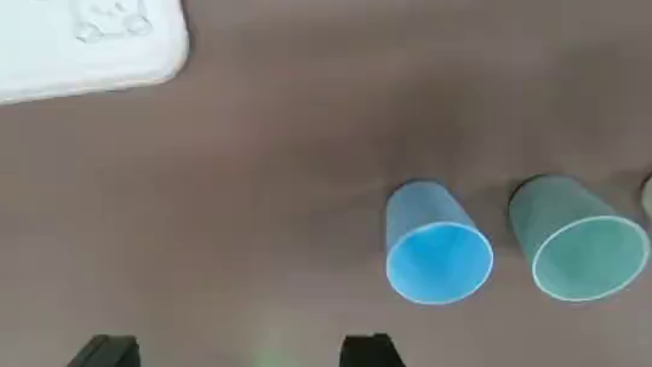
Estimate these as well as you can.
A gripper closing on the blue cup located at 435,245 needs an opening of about 7.3 centimetres.
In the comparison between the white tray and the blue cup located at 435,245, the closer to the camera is the white tray.
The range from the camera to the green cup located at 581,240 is 37.6 centimetres.
